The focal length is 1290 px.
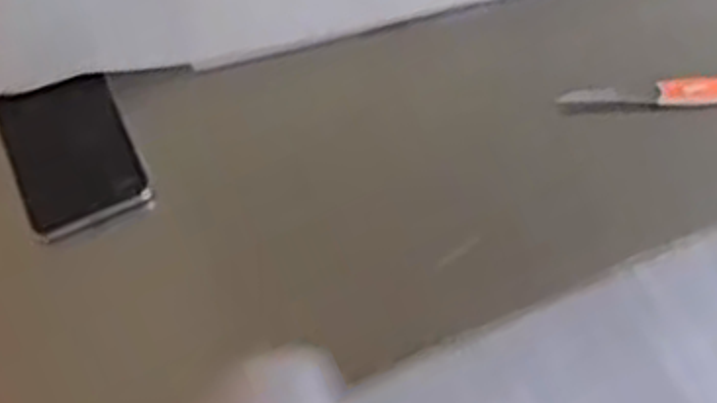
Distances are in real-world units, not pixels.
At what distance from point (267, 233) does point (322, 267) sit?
0.133ft

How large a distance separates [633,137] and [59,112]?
1.194ft

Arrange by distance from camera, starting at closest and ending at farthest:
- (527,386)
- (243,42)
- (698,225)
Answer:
(527,386), (698,225), (243,42)

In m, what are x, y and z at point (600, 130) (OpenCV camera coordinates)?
(0.151, -0.044, 0.799)

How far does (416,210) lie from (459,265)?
4.5cm

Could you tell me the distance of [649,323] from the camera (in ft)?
2.320

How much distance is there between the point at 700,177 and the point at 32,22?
44.4cm

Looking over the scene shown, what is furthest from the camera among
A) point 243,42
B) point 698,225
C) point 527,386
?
point 243,42

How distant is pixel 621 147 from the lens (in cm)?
79.2

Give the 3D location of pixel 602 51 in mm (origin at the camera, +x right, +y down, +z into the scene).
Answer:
(157, -96, 821)

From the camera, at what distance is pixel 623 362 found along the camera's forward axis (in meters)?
0.696

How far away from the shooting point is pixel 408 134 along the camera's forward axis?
0.823m

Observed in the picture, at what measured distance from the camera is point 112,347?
2.553 feet

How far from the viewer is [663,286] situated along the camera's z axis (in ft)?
2.366

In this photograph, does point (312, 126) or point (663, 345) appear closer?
point (663, 345)

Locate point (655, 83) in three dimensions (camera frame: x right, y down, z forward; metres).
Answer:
(0.187, -0.075, 0.805)

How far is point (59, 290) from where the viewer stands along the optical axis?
78.3cm

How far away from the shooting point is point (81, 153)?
0.822 meters

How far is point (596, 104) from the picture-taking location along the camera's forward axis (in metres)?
0.803

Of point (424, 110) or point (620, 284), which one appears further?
point (424, 110)

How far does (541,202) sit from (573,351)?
124 millimetres

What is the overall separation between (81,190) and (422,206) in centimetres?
21.0

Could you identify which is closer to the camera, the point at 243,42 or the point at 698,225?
the point at 698,225
